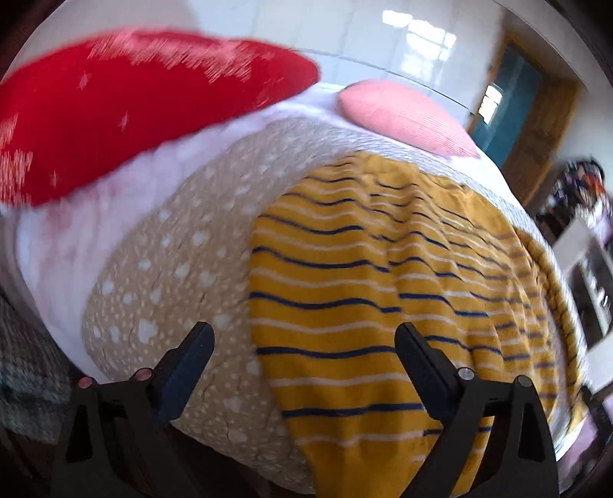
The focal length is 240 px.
- What is the true 3D distance from the bed @ (161, 290) to the sweater @ (364, 290)? Round it. Don't use digits.
- Six inches
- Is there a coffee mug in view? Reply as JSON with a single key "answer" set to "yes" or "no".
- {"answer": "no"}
- Which is nearer to the camera, would you say: the surface at (423, 302) or the bed @ (161, 290)?
- The bed @ (161, 290)
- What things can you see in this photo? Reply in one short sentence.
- I can see a bed with a striped long-sleeved top, a red cushion and a pink pillow on it, and a door behind.
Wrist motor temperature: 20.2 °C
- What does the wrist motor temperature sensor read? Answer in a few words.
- 20.2 °C
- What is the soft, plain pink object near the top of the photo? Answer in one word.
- Pillow
